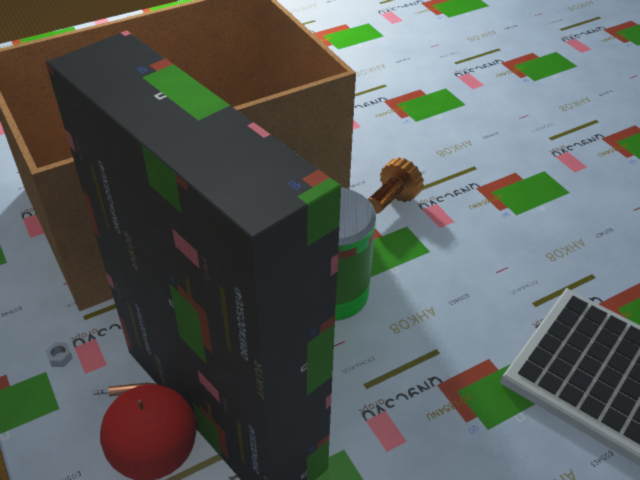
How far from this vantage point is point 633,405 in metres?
0.614

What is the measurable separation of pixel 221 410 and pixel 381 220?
0.330 metres

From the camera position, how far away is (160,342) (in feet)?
1.849

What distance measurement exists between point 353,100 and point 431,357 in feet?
0.831

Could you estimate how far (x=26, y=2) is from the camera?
9.142 ft

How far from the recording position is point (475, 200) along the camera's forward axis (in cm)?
81.5

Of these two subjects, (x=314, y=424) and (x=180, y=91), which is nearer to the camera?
(x=180, y=91)

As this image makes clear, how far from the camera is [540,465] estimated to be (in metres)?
0.593

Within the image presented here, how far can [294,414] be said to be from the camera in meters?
0.486

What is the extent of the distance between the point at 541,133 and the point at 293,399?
0.569 m

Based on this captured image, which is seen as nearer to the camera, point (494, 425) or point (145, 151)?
point (145, 151)

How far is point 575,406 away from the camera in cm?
61.5

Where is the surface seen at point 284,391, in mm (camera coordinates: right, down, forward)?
(-22, 94, 457)

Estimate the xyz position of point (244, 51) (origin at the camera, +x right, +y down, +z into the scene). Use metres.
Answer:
(-0.087, -0.217, 0.844)

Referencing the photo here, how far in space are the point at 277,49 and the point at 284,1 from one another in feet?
1.163

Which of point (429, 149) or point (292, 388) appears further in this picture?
point (429, 149)

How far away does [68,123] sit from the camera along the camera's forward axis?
474 millimetres
